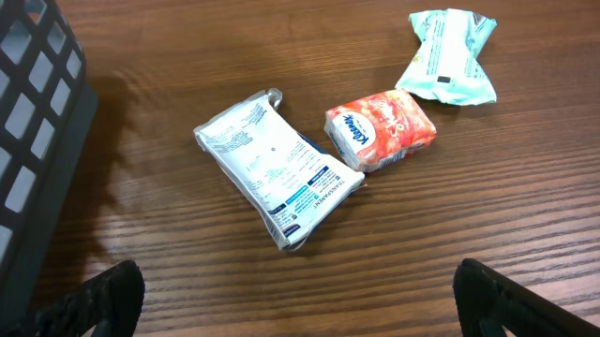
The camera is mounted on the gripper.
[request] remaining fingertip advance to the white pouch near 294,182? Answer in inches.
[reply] approximately 5 inches
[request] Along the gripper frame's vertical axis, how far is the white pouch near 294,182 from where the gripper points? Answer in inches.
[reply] down: 1 inch
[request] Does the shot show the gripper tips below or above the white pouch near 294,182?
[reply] below
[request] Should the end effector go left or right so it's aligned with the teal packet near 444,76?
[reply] right
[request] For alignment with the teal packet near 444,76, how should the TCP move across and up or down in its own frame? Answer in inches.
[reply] right: 5 inches, up: 1 inch
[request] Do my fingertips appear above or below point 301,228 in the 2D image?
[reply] below
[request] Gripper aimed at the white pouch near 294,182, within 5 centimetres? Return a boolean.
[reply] true
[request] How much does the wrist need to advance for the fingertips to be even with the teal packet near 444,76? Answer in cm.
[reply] approximately 21 centimetres
